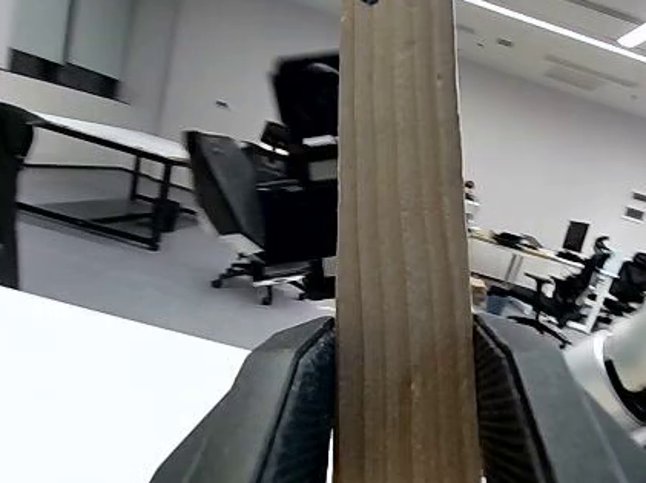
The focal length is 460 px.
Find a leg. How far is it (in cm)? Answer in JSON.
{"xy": [407, 250], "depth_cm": 10.2}
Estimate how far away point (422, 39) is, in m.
0.115
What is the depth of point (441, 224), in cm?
10.2
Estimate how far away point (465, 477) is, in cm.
8.8
